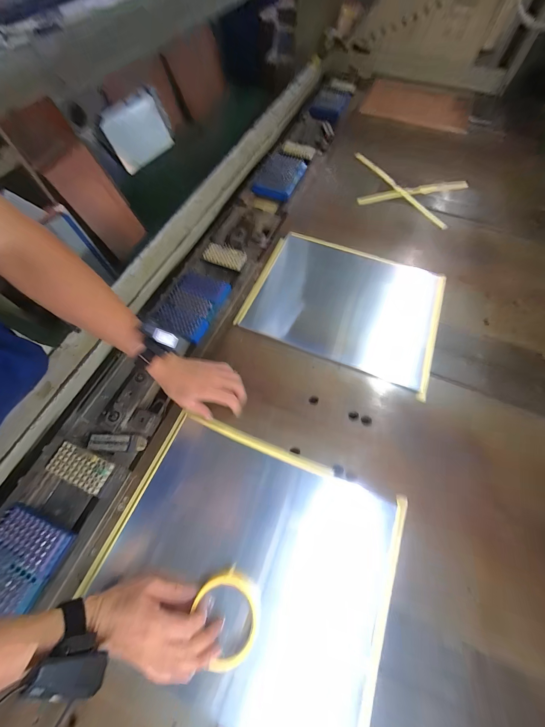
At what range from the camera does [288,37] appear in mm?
1376

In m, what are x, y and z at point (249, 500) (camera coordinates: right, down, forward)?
(-0.059, 0.349, 0.678)

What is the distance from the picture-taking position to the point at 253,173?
83.9cm

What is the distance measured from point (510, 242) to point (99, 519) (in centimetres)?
104.5

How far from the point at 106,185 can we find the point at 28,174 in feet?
1.468

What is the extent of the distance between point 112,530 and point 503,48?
2272 mm

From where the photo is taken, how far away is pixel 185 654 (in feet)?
1.063

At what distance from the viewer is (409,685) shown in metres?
0.347

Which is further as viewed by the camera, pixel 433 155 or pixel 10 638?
pixel 433 155

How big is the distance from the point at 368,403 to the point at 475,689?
0.395 metres

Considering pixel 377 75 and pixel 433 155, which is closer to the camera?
pixel 433 155

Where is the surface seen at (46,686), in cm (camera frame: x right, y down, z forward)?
(-22.0, 31.5, 25.9)

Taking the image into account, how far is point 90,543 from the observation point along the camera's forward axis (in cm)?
41.2

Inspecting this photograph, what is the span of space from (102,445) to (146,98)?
8.471ft

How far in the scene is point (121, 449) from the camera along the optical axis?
489 mm

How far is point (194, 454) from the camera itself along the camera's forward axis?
0.727 meters

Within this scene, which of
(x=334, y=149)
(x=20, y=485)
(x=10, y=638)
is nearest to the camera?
(x=10, y=638)

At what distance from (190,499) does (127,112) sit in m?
2.549

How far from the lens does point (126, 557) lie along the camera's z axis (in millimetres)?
588

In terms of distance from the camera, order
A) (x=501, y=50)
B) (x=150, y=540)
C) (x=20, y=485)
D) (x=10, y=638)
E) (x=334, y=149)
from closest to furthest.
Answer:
1. (x=10, y=638)
2. (x=20, y=485)
3. (x=150, y=540)
4. (x=334, y=149)
5. (x=501, y=50)

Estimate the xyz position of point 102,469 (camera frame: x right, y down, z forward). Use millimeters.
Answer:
(-289, 179, 452)

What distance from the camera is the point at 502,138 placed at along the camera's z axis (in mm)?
870

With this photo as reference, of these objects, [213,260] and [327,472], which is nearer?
[327,472]
